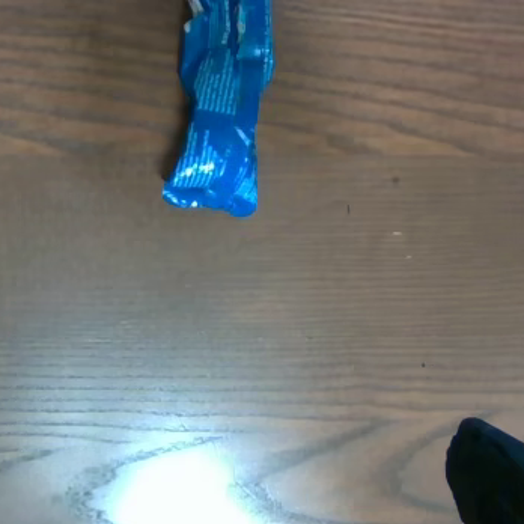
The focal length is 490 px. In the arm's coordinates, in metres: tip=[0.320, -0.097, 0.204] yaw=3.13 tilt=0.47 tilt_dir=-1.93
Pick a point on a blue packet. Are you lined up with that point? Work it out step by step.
Blue packet: pixel (228, 65)
Where the gripper would land: (153, 319)
Error right in the picture: about 0.038 m
Error up in the picture: about 0.148 m
Picture right, in the arm's axes = (cos(yaw), sin(yaw)) = (cos(3.13), sin(3.13)) = (-1.000, 0.012)
Picture up, in the arm's axes = (-sin(yaw), cos(yaw)) = (-0.012, -1.000)
Move = error right * picture right + error up * picture up = 0.038 * (-1.000, 0.012) + 0.148 * (-0.012, -1.000) = (-0.040, -0.148) m
New position = tip + move = (0.320, -0.097) + (-0.040, -0.148) = (0.280, -0.245) m
Distance to move = sqrt((-0.040)^2 + (-0.148)^2) = 0.153 m
Lined up (within 0.02 m)? 0.153 >= 0.02, so no
